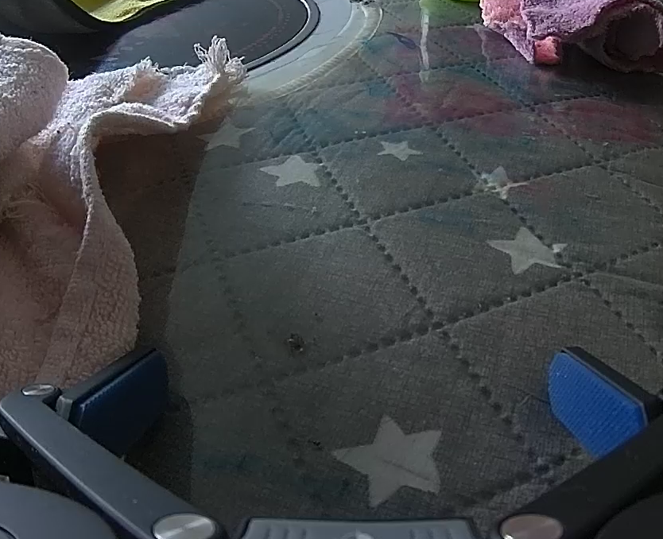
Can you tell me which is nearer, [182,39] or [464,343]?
[464,343]

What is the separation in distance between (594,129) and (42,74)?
0.238 m

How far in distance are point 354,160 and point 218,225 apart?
2.51 inches

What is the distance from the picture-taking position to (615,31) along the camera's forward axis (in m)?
0.279

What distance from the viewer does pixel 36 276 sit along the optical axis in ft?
0.513

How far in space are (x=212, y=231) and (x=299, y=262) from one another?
0.120 feet

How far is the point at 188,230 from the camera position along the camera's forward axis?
210mm

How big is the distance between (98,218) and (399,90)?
17.9 cm

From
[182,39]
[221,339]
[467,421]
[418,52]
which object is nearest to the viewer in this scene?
[467,421]

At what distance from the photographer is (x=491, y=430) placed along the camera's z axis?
145mm

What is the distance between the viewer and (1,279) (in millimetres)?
152

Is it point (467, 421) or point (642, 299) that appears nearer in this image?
point (467, 421)

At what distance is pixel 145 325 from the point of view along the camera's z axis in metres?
0.177

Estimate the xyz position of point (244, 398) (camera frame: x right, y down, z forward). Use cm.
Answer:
(-2.3, 3.5, 15.6)

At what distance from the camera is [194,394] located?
158mm

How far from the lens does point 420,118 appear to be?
0.262 metres

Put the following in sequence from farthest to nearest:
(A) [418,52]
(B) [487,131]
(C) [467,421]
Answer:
(A) [418,52]
(B) [487,131]
(C) [467,421]

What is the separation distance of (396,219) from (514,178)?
0.181 ft

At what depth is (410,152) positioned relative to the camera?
241 millimetres

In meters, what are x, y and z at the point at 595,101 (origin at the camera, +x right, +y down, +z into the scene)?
(0.135, -0.084, 0.274)

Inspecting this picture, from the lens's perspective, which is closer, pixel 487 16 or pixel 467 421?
pixel 467 421

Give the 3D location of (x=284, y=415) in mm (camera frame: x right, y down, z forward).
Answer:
(-12, 38, 153)

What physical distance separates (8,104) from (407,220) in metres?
0.143
